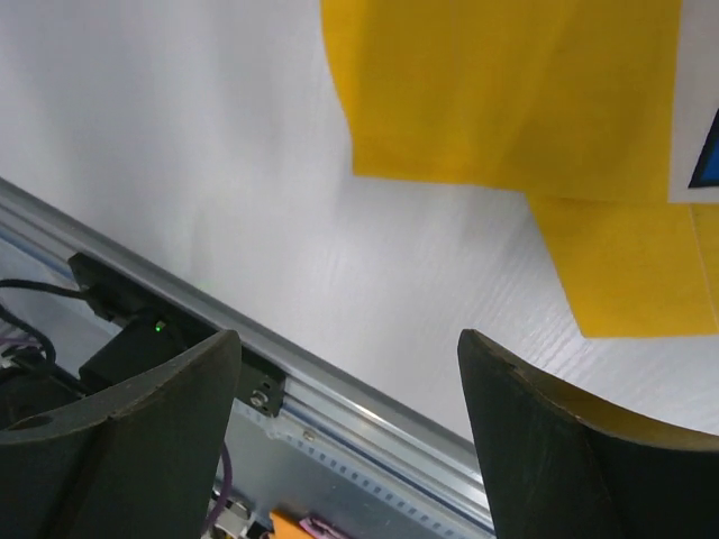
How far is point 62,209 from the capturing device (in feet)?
1.036

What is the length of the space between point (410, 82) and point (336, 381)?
21.0cm

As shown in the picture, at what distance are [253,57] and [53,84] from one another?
137 millimetres

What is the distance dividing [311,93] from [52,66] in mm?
151

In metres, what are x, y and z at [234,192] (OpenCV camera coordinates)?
(-0.060, -0.039, 0.211)

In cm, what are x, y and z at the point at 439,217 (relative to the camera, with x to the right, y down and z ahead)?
(3.0, -2.1, 16.4)

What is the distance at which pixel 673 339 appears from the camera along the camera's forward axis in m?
0.151

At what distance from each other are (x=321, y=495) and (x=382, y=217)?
0.379 m

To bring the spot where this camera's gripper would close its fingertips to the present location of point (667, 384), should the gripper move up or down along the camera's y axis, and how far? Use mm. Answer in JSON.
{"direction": "down", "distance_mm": 22}

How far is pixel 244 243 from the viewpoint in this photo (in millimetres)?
235

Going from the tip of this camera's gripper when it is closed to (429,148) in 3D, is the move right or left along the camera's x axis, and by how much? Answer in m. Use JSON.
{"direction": "right", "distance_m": 0.027}

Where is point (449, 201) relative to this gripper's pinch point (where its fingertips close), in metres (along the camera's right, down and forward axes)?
(0.036, -0.046, 0.009)

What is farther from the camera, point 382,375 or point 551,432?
point 382,375

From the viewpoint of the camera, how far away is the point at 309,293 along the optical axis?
9.36 inches

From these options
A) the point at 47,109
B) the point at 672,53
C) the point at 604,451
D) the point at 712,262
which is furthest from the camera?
the point at 47,109

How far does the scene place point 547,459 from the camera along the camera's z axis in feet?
0.263

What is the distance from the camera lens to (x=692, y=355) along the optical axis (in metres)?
0.152

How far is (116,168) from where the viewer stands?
24.7 centimetres

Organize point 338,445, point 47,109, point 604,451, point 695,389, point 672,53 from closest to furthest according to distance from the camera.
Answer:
point 604,451 < point 672,53 < point 695,389 < point 47,109 < point 338,445

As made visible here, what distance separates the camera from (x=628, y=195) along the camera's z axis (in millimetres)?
127

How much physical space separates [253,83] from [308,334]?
0.489ft

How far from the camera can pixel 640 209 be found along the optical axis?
128 millimetres

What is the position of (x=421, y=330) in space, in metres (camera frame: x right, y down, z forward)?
(0.030, 0.028, 0.214)

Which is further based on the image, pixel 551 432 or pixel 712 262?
pixel 712 262

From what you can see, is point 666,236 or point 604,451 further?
point 666,236

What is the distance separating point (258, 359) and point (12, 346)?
17.32 inches

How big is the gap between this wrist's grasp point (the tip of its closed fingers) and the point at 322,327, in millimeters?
107
